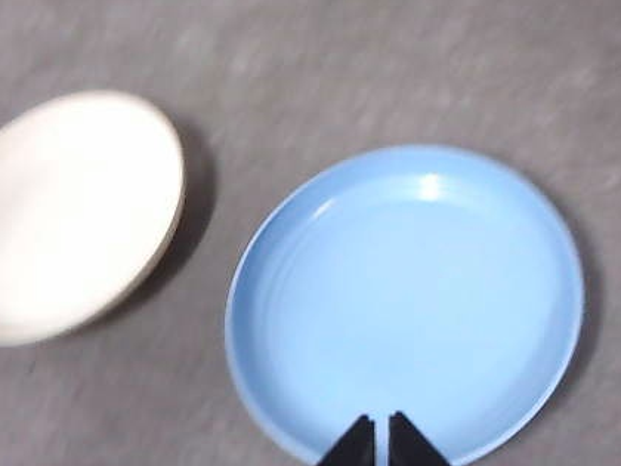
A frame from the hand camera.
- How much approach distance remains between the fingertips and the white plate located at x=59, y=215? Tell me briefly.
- The approach depth from the fingertips to the white plate located at x=59, y=215 is about 0.359m.
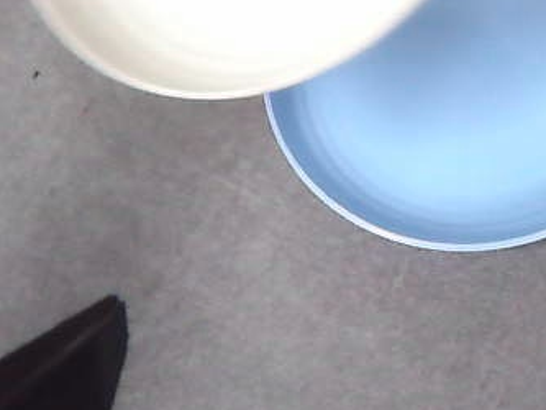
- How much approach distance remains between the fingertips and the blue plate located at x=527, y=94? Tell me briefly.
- The approach depth from the fingertips to the blue plate located at x=527, y=94 is about 0.230m.
